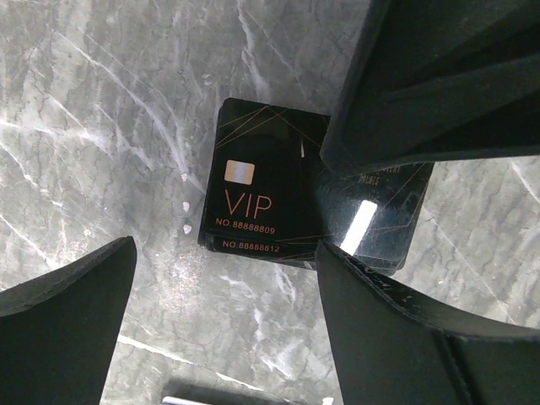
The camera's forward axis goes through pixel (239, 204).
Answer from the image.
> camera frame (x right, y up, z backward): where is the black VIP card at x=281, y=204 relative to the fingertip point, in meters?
0.023, 0.017, -0.002
